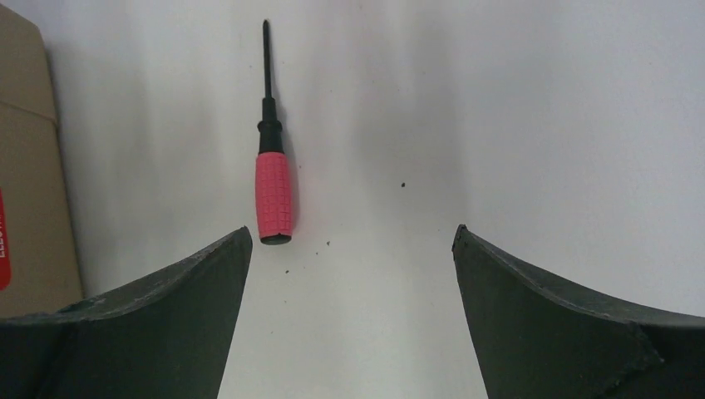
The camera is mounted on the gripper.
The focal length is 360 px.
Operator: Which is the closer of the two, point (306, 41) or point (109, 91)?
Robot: point (306, 41)
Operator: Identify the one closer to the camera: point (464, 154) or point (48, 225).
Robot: point (464, 154)
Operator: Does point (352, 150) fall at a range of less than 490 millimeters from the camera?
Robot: yes
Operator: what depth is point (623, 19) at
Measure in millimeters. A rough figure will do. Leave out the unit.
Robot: 187
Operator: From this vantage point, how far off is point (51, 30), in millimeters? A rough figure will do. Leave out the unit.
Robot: 326
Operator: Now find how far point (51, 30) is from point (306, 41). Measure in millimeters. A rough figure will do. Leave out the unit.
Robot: 264
